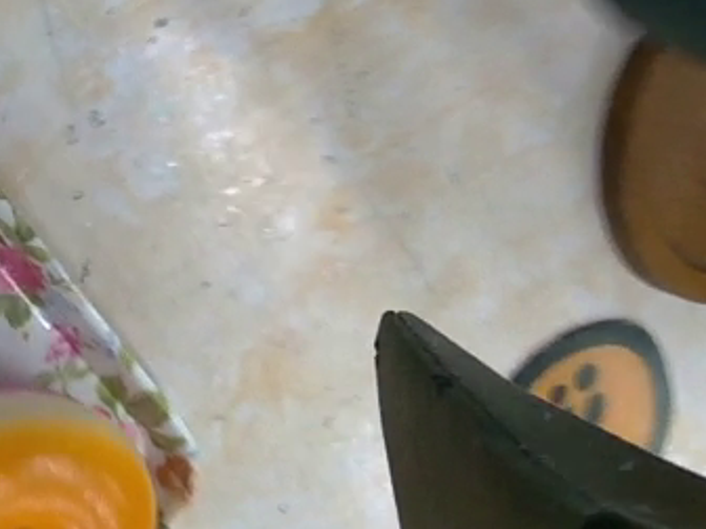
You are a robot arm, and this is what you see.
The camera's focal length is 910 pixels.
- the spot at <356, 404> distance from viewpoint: 0.28 m
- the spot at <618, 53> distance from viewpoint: 0.30 m
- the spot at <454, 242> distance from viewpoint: 0.28 m
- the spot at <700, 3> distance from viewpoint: 0.14 m
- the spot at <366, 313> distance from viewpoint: 0.27 m
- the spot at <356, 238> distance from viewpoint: 0.26 m
